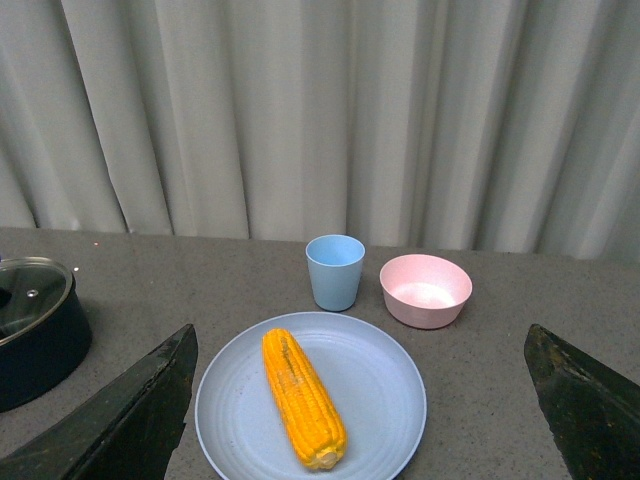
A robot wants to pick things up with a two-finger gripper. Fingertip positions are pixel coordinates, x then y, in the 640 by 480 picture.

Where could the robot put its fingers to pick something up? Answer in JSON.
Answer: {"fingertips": [[301, 278], [368, 279]]}

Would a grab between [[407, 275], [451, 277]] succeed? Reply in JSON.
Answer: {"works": false, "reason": "finger_hits_object"}

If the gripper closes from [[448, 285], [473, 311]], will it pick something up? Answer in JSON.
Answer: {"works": false, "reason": "finger_hits_object"}

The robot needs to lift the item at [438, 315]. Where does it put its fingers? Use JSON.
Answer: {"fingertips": [[438, 306], [456, 336]]}

